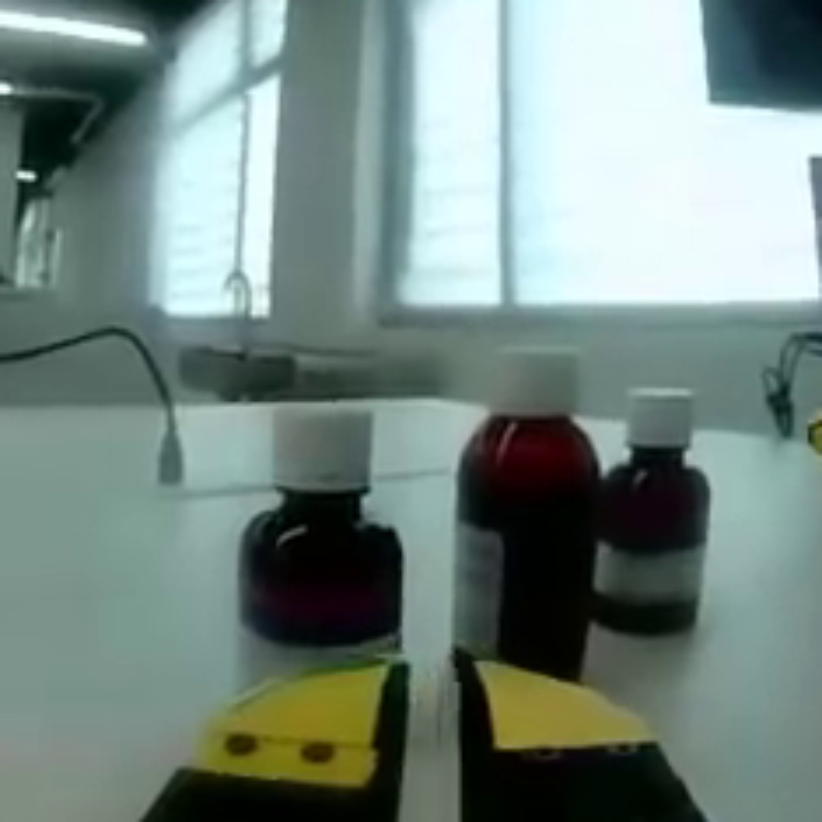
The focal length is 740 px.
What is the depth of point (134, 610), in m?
0.298
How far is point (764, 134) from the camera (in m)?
1.352
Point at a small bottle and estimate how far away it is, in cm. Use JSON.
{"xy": [533, 463], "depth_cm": 22.5}
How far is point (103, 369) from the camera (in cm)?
125.2
